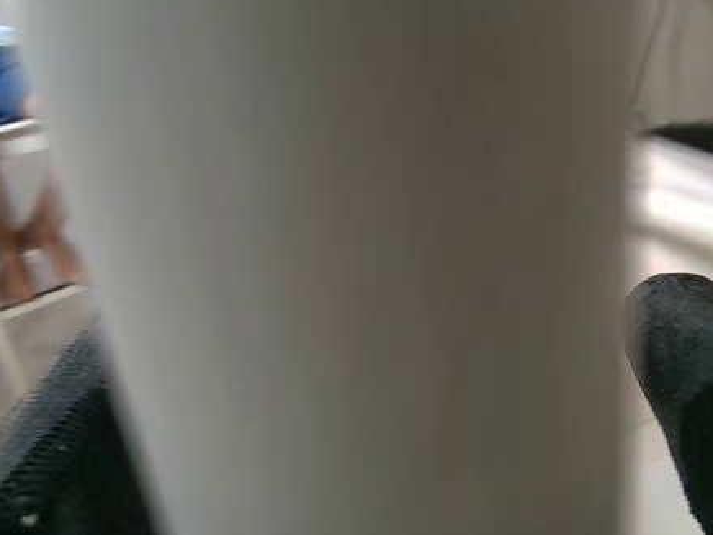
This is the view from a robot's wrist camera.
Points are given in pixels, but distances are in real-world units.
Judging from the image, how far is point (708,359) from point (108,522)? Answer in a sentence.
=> Measured in 3D, the distance from point (708,359) to point (108,522) is 6.6cm.
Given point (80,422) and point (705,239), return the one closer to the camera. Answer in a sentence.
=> Checking point (80,422) against point (705,239), the one with less depth is point (80,422).
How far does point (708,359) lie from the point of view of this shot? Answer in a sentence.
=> Point (708,359) sits 7.5cm from the camera.
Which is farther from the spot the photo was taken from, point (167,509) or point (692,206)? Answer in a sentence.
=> Ranking point (167,509) and point (692,206) by depth, the farther comes out as point (692,206).
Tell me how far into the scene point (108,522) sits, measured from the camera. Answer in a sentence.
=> The z-distance from the camera to point (108,522) is 6.6cm.
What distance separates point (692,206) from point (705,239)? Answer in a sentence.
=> From point (692,206) to point (705,239) it is 2.1cm.
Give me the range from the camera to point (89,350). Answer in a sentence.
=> The camera sees point (89,350) at a depth of 7.3cm.
